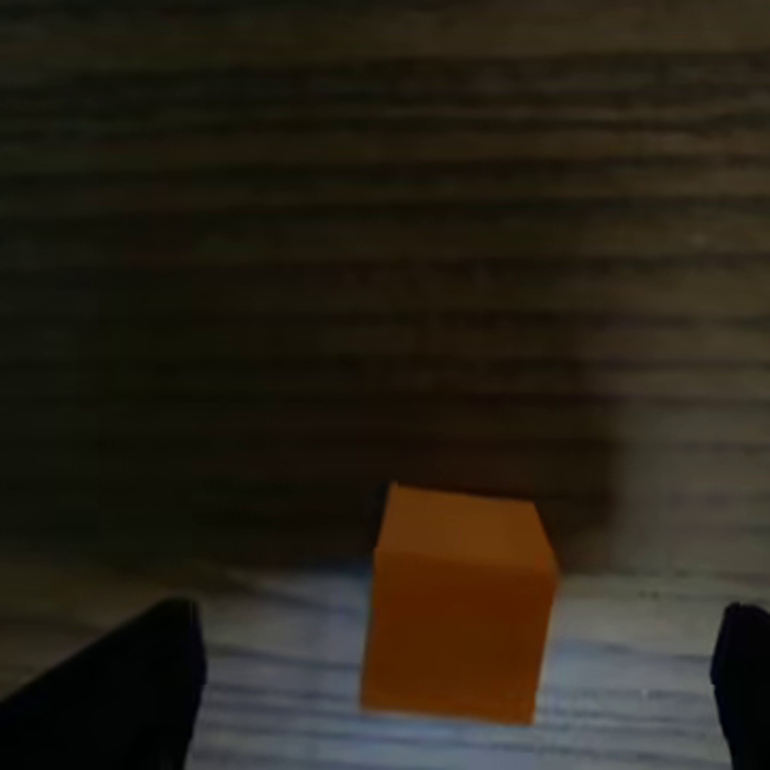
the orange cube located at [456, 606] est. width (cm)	3
